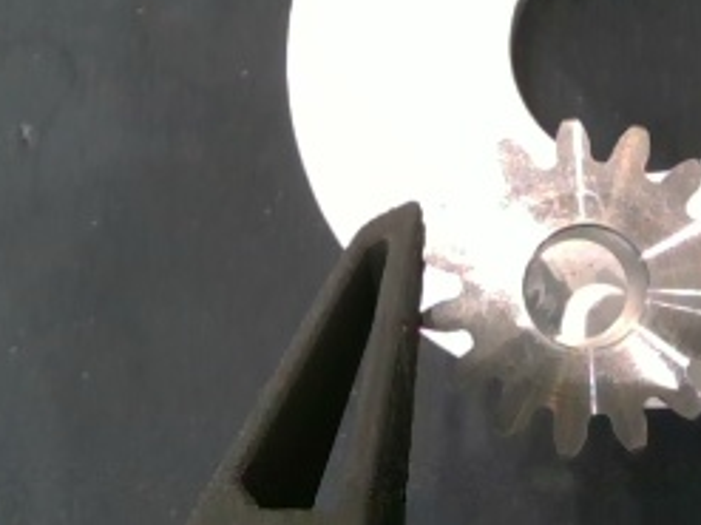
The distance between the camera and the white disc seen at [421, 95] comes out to 0.183m.
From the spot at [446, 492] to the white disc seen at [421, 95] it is 0.079m.
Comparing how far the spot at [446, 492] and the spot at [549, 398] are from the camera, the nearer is the spot at [549, 398].
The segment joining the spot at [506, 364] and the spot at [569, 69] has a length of 0.094m.
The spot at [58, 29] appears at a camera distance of 0.208m.
